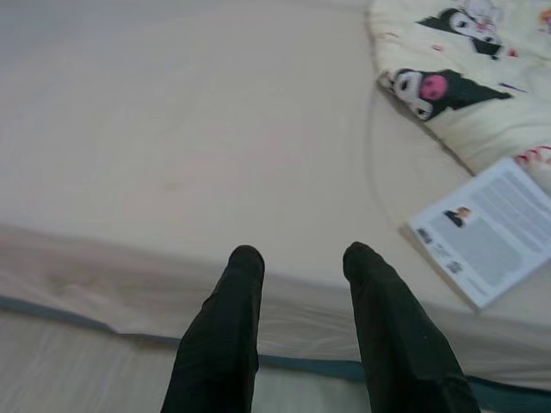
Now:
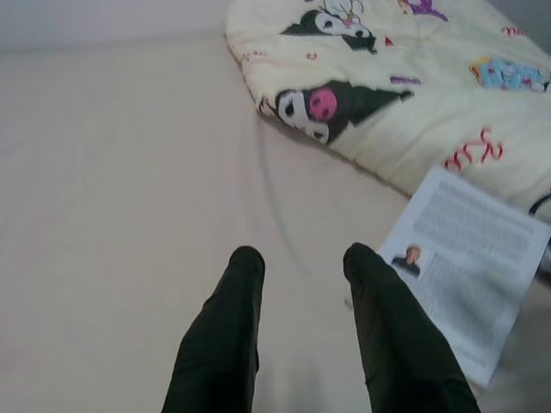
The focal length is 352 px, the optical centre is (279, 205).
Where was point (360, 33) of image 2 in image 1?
[489, 39]
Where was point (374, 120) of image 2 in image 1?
[470, 109]
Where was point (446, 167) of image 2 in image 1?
[516, 160]
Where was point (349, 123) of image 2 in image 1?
[448, 108]
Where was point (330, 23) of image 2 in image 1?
[464, 24]
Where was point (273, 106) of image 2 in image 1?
[391, 79]
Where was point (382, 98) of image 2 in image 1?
[485, 94]
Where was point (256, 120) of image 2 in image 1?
[372, 89]
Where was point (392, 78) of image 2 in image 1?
[501, 83]
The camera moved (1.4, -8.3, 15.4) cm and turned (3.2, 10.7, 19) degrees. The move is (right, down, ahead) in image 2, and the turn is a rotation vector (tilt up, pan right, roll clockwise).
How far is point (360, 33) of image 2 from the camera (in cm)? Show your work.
Match in image 1: (489, 39)
Lens distortion: small
Corrected for the turn = (489, 39) rotated by (-3.2, -10.7, -19) degrees = (351, 30)
Disparity in x = 351 - 360 = -9 px, too small to triangulate
Estimated depth ≈ 73.4 cm
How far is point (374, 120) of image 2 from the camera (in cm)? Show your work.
Match in image 1: (470, 109)
Lens distortion: small
Corrected for the turn = (470, 109) rotated by (-3.2, -10.7, -19) degrees = (357, 94)
Disparity in y = 94 - 120 = -26 px
Pixels from centre = 94 - 205 = -111 px
Depth = (focal length · move down - pixels from centre · move ahead) / disparity = (352 · (-8.3) - (-111) · 15.4) / (-26) = (-2921.6 - (-1709.4)) / (-26) = -1212.2 / (-26) = 46.6 cm
